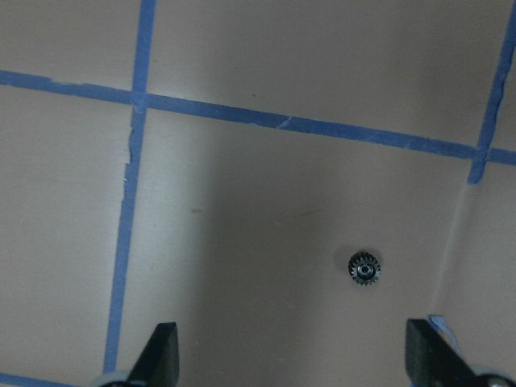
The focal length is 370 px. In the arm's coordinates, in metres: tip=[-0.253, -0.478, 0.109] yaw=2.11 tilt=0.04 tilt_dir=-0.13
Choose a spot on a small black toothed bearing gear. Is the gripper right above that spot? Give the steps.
Small black toothed bearing gear: at (364, 268)
Going straight down, the gripper lands at: (282, 249)
Gap right in the picture ≈ 0.060 m
Gap up in the picture ≈ -0.013 m
Picture right, in the arm's axes = (cos(yaw), sin(yaw)) = (cos(2.11), sin(2.11)) = (-0.513, 0.858)
Picture up, in the arm's axes = (-sin(yaw), cos(yaw)) = (-0.858, -0.513)
Move = gap right × picture right + gap up × picture up = 0.060 × (-0.513, 0.858) + (-0.013) × (-0.858, -0.513) = (-0.020, 0.058) m
Goal = tip + move = (-0.253, -0.478) + (-0.020, 0.058) = (-0.273, -0.420) m
Distance to move = √((-0.020)² + 0.058²) = 0.061 m
Lined up (within 0.02 m)? 0.061 ≥ 0.02, so no
